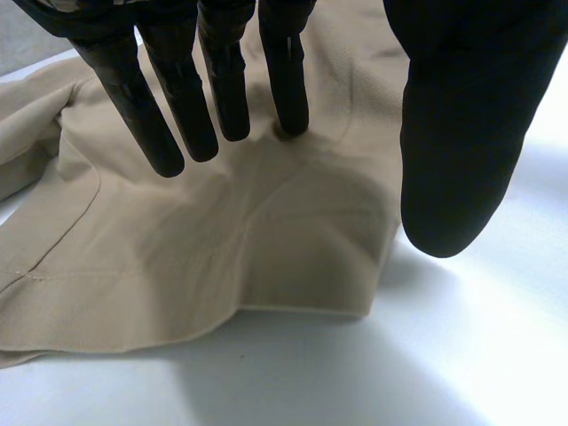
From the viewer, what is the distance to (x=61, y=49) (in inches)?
26.18

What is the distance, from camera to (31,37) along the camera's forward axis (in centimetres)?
63.1

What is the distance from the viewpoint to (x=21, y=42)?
62.6 cm

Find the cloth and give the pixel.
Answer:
(223, 257)
